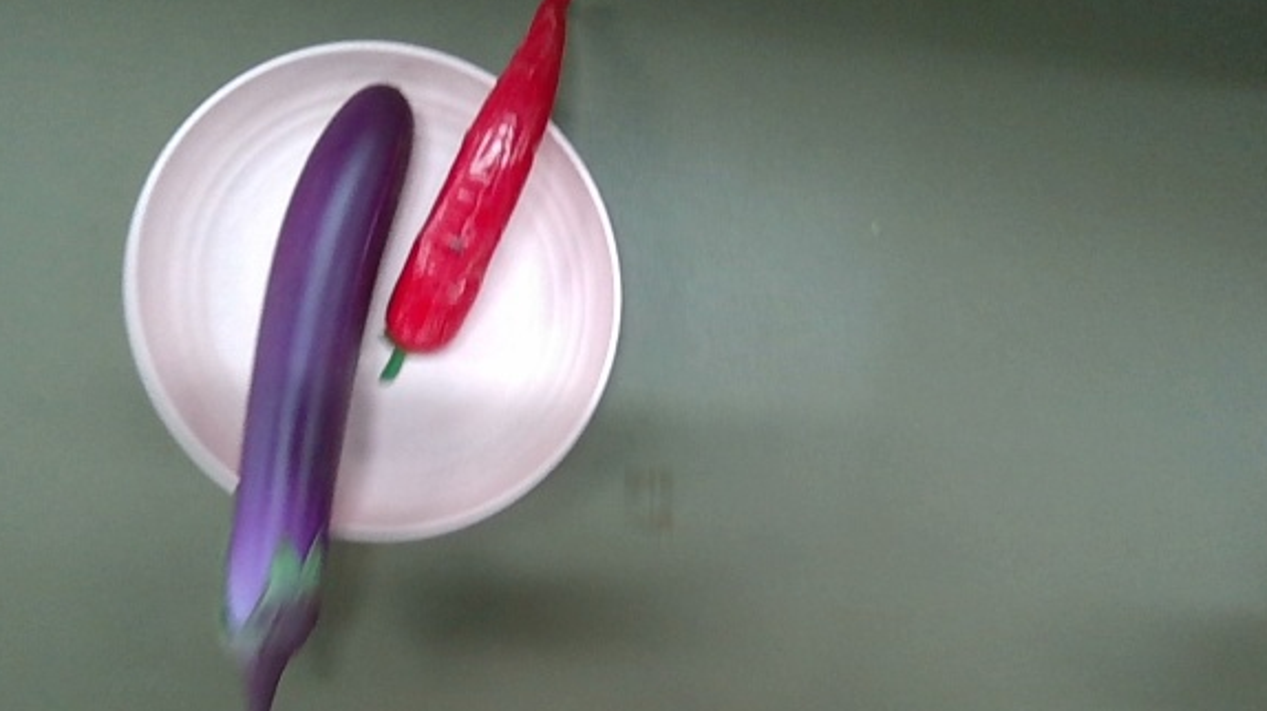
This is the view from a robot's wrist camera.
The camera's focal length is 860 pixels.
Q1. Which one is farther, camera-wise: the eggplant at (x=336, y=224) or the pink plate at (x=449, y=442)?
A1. The pink plate.

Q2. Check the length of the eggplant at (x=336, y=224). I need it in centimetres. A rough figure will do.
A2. 23 cm.

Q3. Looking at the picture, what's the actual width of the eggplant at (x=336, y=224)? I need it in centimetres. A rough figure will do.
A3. 4 cm.

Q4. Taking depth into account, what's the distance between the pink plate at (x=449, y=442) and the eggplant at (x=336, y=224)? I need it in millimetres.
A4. 103 mm.

